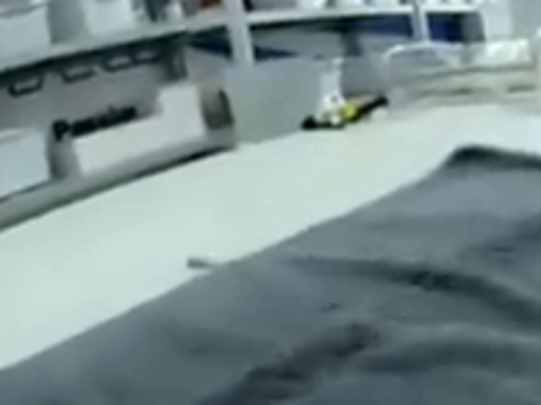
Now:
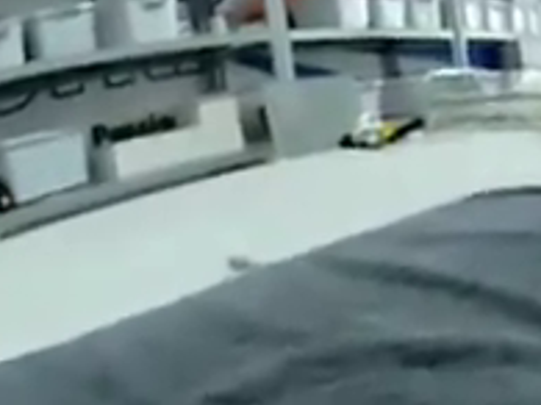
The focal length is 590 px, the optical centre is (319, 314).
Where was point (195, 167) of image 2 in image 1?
[158, 157]
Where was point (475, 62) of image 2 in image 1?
[437, 36]
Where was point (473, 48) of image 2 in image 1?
[433, 22]
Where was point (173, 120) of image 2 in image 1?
[133, 111]
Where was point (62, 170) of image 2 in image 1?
[24, 169]
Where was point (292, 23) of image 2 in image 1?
[249, 6]
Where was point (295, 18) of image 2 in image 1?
[252, 0]
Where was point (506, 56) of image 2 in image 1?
[467, 29]
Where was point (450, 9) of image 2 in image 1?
out of view
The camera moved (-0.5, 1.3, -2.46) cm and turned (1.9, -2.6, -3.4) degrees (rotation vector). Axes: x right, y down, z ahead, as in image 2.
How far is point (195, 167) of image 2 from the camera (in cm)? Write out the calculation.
Match in image 1: (158, 157)
Lens distortion: too large to triangulate
Depth ≈ 261.7 cm
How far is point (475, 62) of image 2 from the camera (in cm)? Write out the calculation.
Match in image 1: (437, 36)
Lens distortion: too large to triangulate
Depth ≈ 434.0 cm
